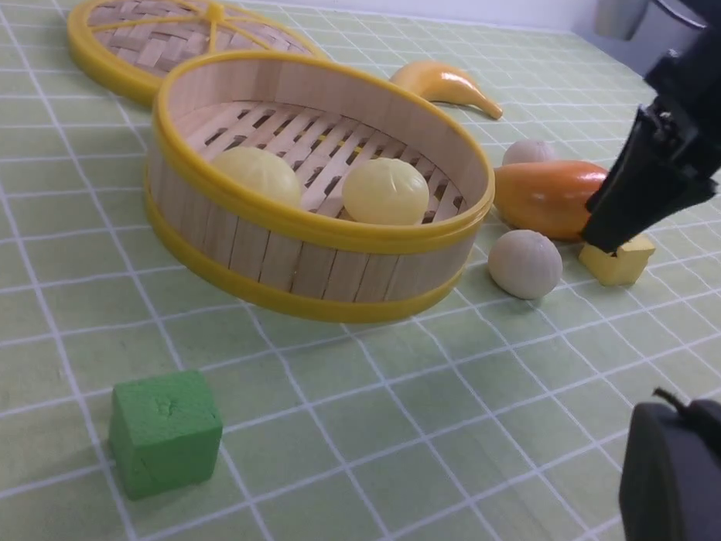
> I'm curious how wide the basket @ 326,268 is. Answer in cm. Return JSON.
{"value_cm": 19.7}
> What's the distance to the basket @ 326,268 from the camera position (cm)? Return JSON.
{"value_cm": 38.1}
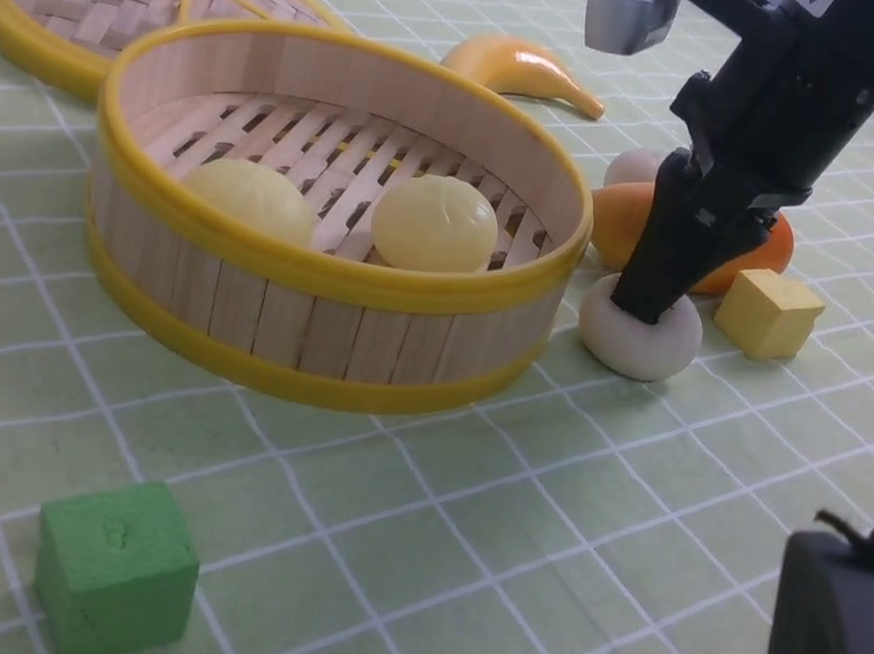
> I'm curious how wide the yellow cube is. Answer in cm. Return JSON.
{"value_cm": 4.7}
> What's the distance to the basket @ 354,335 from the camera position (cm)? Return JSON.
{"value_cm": 38.2}
